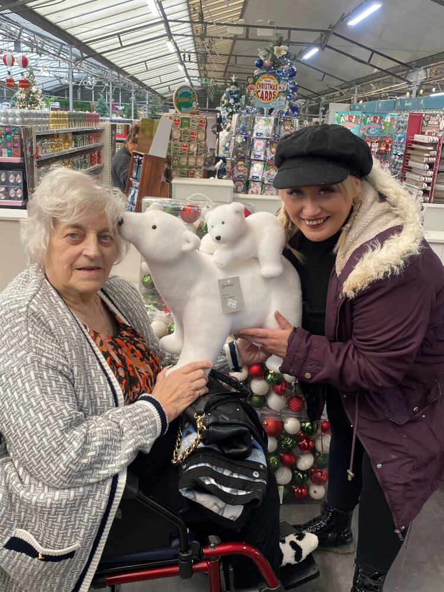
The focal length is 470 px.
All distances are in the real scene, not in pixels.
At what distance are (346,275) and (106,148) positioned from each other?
9541mm

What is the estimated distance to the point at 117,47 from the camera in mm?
13820

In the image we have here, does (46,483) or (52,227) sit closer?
(46,483)

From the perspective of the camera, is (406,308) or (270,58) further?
(270,58)

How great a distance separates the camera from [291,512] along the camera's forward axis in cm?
220

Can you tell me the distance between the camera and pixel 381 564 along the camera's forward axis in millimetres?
1511

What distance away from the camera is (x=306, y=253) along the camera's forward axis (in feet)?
4.74

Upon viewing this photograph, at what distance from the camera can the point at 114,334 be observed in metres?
1.49

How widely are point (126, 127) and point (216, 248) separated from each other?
497 inches

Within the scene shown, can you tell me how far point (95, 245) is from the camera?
1292 millimetres

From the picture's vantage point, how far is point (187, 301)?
55.4 inches

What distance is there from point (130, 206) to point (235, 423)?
8.12 feet

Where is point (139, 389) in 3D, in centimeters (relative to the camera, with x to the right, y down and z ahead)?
(-24, 27, 137)

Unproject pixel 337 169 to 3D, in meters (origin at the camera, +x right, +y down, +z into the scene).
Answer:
(0.28, -0.31, 1.15)

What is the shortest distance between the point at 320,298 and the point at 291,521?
1.25 m

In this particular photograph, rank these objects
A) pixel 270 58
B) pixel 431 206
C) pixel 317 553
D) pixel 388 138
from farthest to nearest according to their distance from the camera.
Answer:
1. pixel 388 138
2. pixel 270 58
3. pixel 431 206
4. pixel 317 553

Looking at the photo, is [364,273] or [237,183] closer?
[364,273]

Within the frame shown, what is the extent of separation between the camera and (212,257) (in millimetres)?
1422

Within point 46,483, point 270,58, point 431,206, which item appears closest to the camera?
point 46,483

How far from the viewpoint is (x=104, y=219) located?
1312mm

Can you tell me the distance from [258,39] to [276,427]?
45.7 feet

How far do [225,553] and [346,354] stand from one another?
65 cm

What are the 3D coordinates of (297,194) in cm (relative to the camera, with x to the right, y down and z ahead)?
(20, -28, 127)
